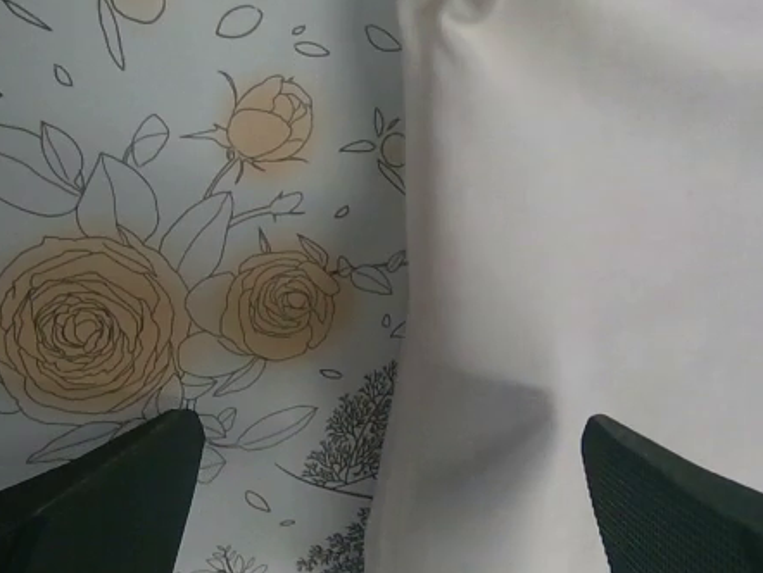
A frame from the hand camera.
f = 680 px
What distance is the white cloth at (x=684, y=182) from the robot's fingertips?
10.1 cm.
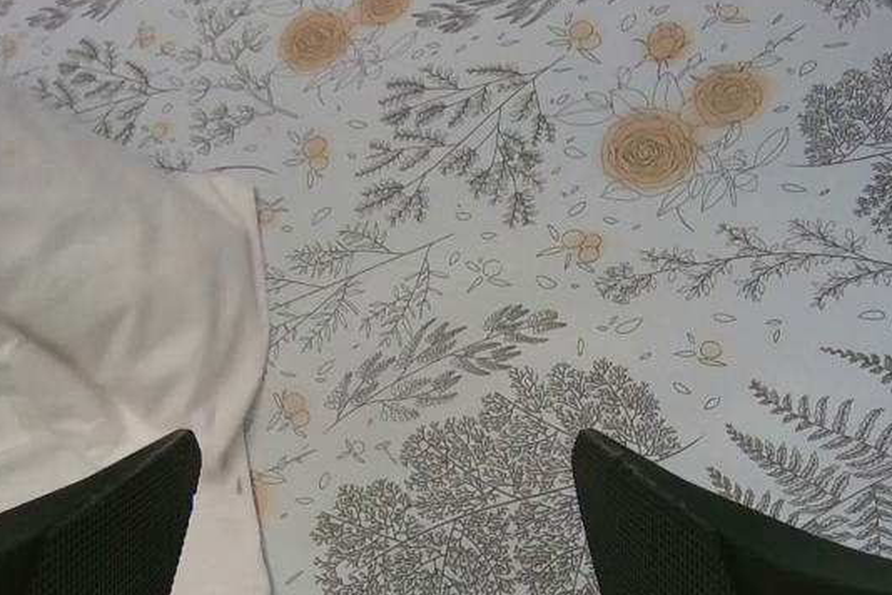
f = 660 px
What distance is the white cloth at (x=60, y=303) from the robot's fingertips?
18.0 cm.
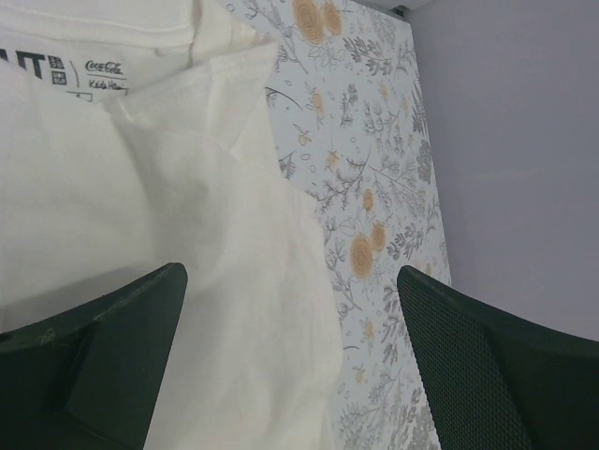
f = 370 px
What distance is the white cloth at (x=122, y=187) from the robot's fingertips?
8.4 cm.
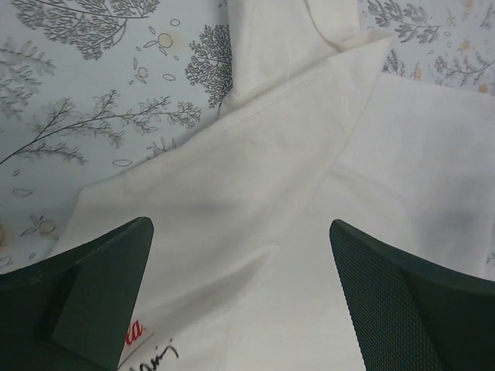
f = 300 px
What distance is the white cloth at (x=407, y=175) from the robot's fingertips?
25.2 cm.
